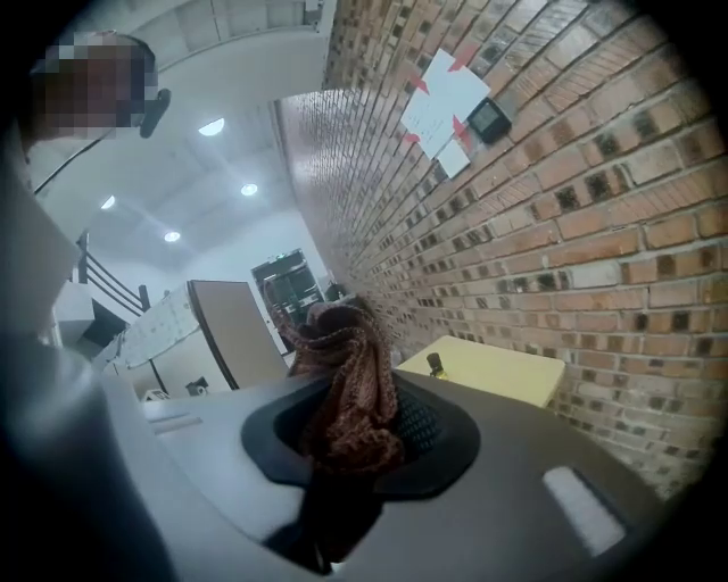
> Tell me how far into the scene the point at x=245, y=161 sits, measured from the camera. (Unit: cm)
374.7 cm
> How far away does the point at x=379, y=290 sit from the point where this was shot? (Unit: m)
1.648 m
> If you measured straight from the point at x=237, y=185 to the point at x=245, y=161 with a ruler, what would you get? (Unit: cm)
94.0 cm
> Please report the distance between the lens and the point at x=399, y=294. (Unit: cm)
125.2 cm
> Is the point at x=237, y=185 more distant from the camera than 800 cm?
no
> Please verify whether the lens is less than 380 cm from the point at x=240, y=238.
no
